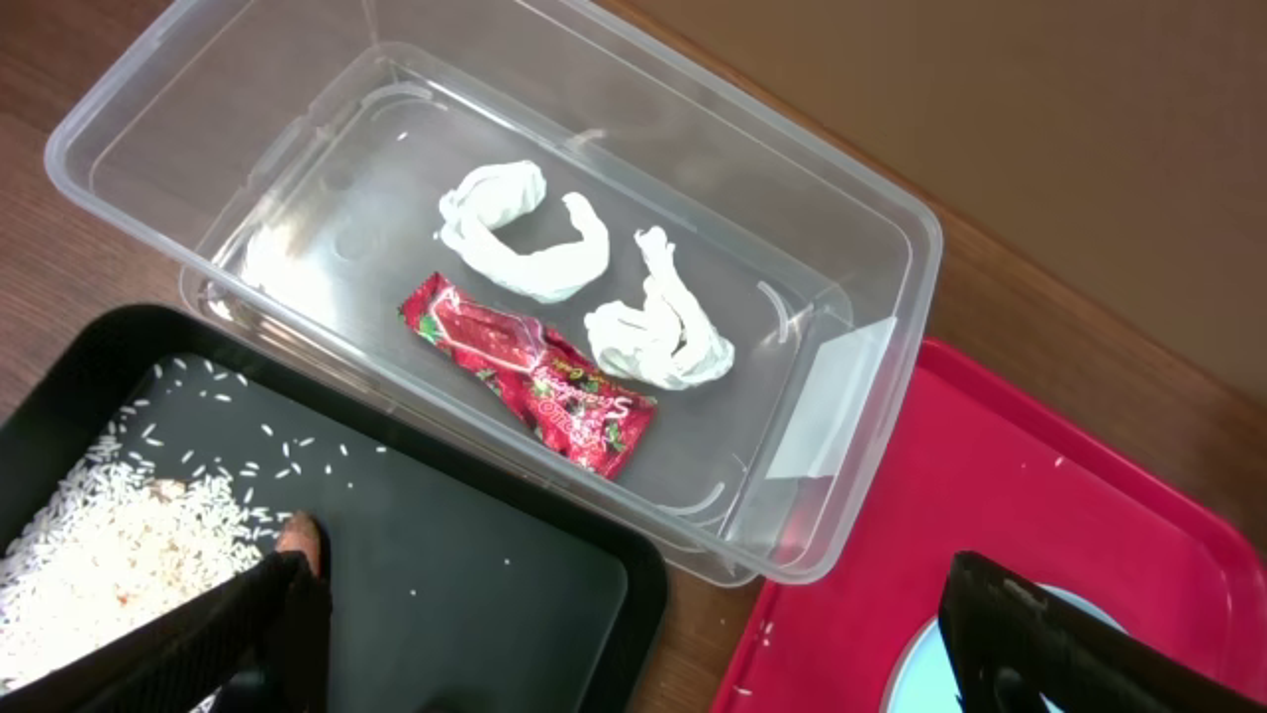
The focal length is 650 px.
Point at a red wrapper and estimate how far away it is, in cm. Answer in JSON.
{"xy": [586, 416], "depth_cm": 32.2}
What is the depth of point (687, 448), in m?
0.342
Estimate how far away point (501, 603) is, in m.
0.305
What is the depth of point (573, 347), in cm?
32.9
